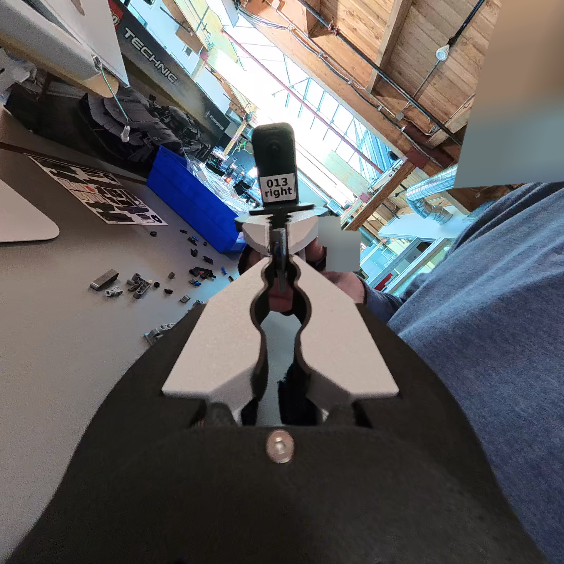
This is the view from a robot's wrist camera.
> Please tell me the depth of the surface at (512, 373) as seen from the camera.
Roughly 6.4 inches from the viewpoint.
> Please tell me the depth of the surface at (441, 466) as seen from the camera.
Roughly 1.9 inches from the viewpoint.
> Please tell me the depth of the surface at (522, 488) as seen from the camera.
Roughly 5.3 inches from the viewpoint.
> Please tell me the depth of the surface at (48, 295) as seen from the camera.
Roughly 8.3 inches from the viewpoint.
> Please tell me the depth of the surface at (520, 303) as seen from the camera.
Roughly 7.2 inches from the viewpoint.
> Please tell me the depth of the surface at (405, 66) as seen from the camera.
Roughly 123.3 inches from the viewpoint.
